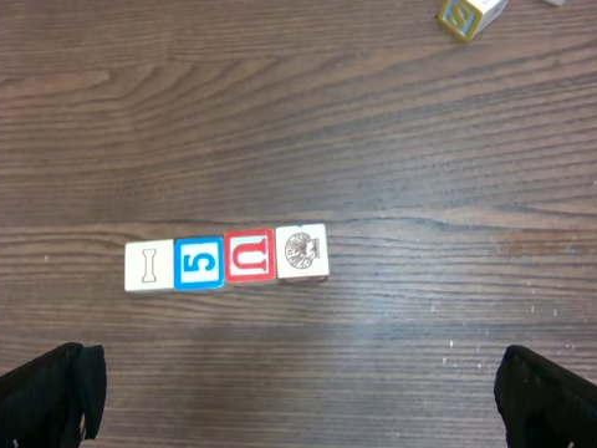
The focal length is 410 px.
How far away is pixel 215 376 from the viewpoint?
24.9 centimetres

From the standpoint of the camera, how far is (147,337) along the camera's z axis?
256 millimetres

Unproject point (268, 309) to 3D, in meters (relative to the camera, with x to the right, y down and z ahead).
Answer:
(-0.020, 0.054, 0.256)

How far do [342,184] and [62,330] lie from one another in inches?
8.24

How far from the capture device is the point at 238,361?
250 mm

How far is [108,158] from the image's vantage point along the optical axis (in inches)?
11.30

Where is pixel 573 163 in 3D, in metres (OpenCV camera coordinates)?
(0.179, -0.039, 0.266)

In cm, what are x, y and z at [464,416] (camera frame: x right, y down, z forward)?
(9.6, 11.2, 23.6)

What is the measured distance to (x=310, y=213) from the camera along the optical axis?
0.27 meters

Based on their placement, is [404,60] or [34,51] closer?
[404,60]

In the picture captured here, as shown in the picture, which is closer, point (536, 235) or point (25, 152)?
point (536, 235)

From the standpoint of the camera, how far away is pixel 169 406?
0.807 ft

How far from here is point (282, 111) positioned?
0.29 metres

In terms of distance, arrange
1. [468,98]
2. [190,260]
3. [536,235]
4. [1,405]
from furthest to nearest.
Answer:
[468,98] → [536,235] → [190,260] → [1,405]

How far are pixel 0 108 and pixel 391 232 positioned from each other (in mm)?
308

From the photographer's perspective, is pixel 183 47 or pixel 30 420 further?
pixel 183 47

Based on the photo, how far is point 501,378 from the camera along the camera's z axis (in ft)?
0.31

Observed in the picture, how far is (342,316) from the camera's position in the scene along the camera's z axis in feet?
0.83

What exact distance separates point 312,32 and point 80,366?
282 mm

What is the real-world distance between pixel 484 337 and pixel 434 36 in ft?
0.69

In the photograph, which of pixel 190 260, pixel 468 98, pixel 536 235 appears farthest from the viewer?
pixel 468 98

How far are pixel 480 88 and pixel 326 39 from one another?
0.12 m

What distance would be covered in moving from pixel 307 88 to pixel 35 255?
22.4 centimetres
